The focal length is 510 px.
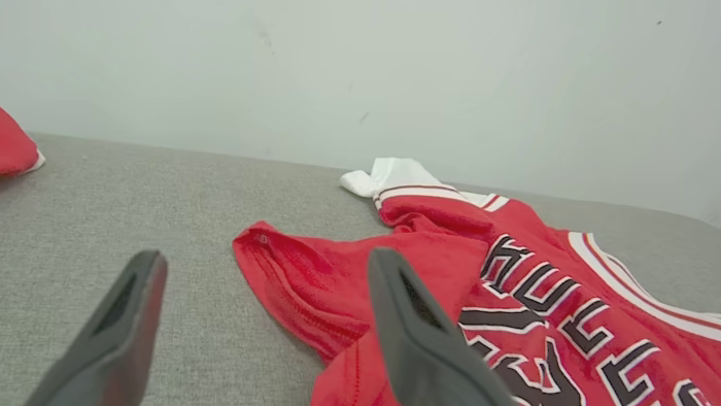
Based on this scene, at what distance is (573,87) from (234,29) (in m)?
0.506

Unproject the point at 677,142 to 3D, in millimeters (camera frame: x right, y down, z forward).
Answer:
(520, -102, 952)

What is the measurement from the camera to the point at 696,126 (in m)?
0.947

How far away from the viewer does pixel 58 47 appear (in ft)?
1.648

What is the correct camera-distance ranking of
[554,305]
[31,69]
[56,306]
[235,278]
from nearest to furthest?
[56,306], [235,278], [554,305], [31,69]

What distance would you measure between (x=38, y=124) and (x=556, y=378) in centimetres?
56.8

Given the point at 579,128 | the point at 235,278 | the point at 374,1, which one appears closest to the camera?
the point at 235,278

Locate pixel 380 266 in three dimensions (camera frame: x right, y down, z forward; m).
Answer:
(0.003, 0.012, 0.097)

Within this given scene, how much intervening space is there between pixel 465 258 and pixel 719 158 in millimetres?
914

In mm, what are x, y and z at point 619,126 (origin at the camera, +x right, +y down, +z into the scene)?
(399, -122, 882)

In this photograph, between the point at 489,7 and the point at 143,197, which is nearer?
the point at 143,197

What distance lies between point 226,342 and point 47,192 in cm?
15.1

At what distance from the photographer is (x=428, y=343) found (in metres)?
0.081

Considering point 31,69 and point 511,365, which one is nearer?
point 511,365

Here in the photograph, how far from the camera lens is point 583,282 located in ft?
1.059

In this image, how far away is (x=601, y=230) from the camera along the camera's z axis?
476 millimetres

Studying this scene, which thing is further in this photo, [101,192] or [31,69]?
[31,69]

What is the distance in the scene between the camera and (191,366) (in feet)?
0.667

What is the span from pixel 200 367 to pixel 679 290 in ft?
1.178

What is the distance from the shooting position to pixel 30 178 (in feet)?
0.916

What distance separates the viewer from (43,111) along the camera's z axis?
0.531 m

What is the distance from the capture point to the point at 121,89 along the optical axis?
1.814 ft

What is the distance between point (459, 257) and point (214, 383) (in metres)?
0.163
